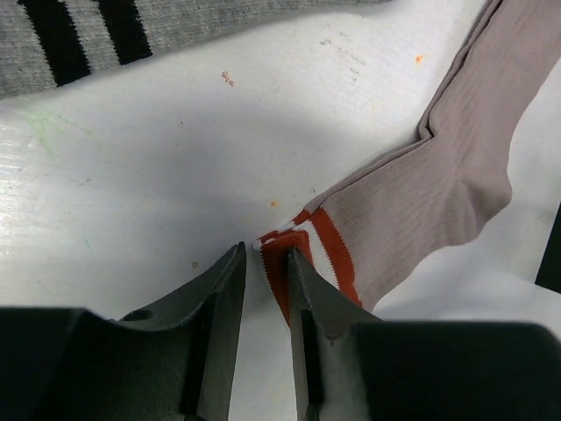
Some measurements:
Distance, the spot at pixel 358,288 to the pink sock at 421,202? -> 6.3 centimeters
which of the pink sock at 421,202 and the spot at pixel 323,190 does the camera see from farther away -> the pink sock at 421,202
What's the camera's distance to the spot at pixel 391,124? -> 18.0 centimeters
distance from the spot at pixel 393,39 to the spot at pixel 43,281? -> 18.1 centimeters
